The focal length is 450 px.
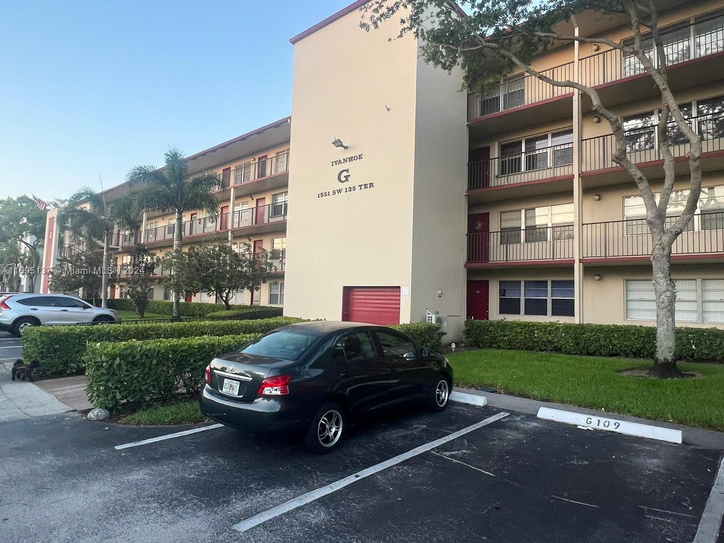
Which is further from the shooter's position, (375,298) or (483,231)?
(483,231)

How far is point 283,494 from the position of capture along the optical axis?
13.3 feet

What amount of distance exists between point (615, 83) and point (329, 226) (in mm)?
10473

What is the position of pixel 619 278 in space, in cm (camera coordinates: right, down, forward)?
(859, 23, 1492)

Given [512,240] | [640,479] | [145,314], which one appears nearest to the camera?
[640,479]

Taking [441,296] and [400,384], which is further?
[441,296]

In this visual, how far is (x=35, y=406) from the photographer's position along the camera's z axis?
720 cm

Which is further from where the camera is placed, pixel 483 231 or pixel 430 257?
pixel 483 231

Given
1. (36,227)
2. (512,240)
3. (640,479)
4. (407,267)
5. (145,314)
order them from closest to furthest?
(640,479) < (407,267) < (512,240) < (145,314) < (36,227)

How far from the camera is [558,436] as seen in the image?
19.5 ft

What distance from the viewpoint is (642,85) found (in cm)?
1396

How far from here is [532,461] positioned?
16.4ft

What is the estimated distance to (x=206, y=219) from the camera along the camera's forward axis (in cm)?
2847

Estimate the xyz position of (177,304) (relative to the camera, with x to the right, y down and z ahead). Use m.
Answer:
(-9.28, 1.65, 22.44)

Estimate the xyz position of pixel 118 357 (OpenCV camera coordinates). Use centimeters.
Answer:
(-360, 127, 661)

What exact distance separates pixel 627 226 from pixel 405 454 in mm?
13028

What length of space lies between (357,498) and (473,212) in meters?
15.6

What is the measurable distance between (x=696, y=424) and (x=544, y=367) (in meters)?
4.52

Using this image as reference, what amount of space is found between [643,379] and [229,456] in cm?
807

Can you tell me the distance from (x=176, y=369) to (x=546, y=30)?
40.1ft

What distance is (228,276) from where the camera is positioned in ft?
63.9

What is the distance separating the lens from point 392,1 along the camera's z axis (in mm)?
16328

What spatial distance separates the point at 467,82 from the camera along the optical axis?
545 inches
